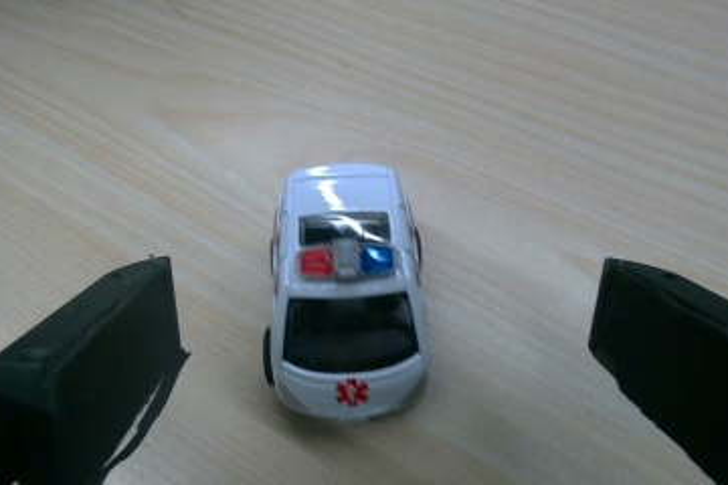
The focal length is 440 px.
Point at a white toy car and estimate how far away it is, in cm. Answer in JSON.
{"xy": [346, 338], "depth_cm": 10.2}
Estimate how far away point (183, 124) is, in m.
0.169
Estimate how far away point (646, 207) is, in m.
0.148
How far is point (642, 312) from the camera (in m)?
0.076
